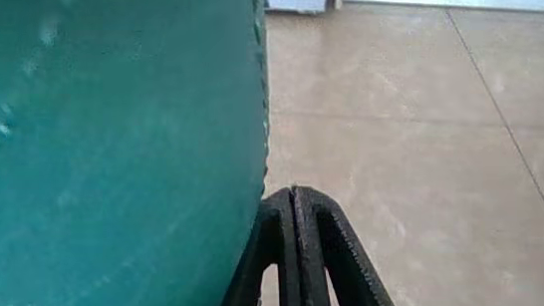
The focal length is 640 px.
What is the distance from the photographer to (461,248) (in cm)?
115.3

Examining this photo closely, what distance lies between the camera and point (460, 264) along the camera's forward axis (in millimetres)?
1118

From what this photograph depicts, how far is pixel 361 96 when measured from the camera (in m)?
1.57

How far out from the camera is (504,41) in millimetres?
1885

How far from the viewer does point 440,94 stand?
1.61 metres

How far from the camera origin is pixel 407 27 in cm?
191.0

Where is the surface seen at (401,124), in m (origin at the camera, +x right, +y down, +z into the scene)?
(0.294, -0.061, 1.483)

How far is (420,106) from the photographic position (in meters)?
1.55

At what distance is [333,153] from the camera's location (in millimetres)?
1365

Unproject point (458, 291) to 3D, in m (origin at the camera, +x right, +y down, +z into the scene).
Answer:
(0.314, 0.233, 1.062)

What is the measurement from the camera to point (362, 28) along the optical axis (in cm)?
188.9

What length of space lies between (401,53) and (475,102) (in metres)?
0.28

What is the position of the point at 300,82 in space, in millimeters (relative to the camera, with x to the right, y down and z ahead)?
(70, -169, 1603)
